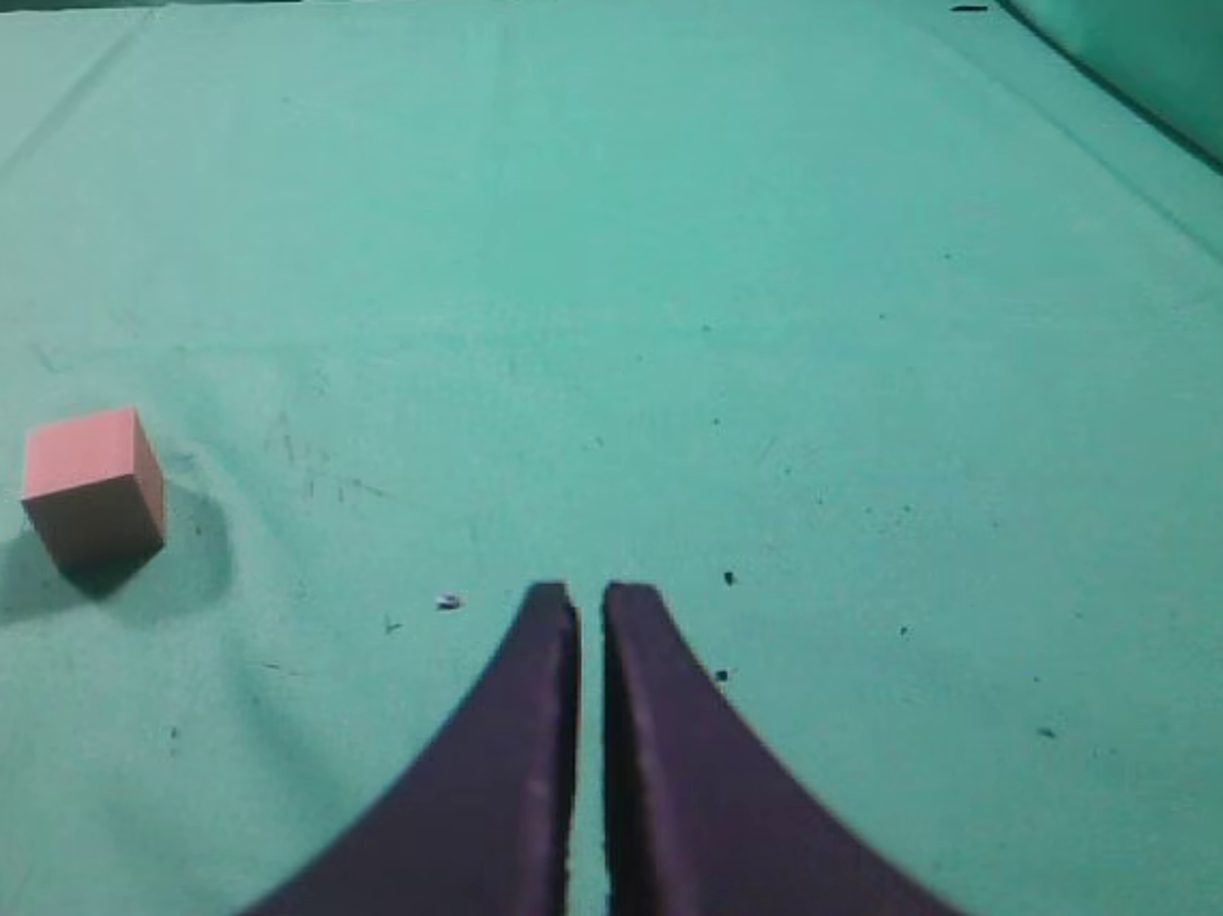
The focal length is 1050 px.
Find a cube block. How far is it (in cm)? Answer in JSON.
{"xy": [95, 477], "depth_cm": 30.2}
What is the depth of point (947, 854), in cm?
23.9
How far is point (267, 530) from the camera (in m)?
0.328
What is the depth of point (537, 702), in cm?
8.8
